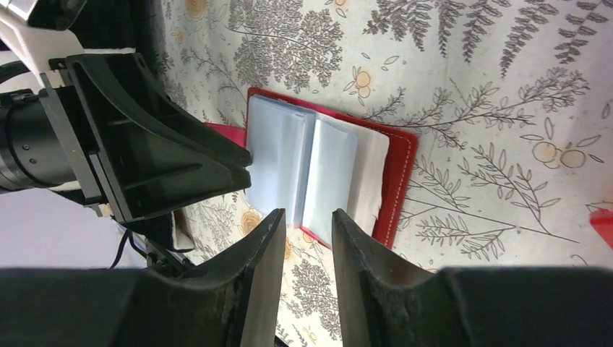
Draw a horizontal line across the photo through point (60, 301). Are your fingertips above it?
Yes
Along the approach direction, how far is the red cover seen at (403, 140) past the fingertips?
About 5.3 centimetres
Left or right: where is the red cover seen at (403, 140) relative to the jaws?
Right
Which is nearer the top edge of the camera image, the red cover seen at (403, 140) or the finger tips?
The red cover seen at (403, 140)
